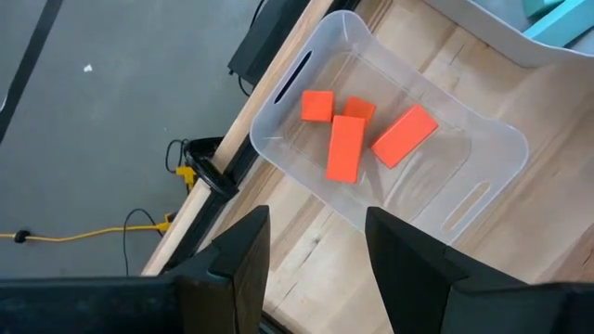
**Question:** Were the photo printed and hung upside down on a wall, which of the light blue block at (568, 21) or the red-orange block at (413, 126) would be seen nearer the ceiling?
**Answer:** the red-orange block

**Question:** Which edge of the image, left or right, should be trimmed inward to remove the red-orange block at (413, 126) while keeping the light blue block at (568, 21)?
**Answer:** left

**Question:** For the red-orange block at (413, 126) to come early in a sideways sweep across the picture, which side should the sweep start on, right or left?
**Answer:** right

